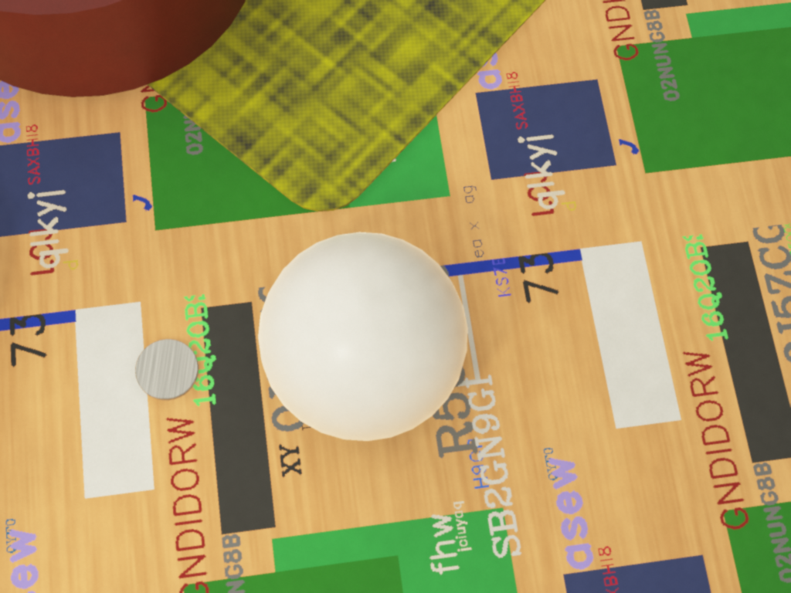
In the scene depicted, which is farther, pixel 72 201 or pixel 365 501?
pixel 72 201

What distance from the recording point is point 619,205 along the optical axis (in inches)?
15.37

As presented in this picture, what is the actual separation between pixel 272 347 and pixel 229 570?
6.9 cm

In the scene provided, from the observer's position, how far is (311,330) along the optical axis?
316mm

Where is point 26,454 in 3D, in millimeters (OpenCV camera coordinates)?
(-108, 46, 358)

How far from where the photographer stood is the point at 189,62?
402mm

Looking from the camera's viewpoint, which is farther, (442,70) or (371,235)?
(442,70)

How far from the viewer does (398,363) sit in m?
0.32

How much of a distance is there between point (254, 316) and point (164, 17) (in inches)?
3.73

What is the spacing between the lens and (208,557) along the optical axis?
1.146ft

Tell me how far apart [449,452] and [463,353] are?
0.04 metres

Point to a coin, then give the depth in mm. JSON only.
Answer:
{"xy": [167, 369], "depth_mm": 366}

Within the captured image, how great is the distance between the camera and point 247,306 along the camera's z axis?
0.38 metres

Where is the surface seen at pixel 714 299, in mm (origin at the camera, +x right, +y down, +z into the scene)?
(99, 1, 380)

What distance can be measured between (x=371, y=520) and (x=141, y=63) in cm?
16.0

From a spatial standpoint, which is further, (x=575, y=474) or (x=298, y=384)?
(x=575, y=474)

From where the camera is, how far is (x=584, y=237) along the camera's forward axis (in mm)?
386

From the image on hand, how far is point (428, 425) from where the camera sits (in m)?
0.36
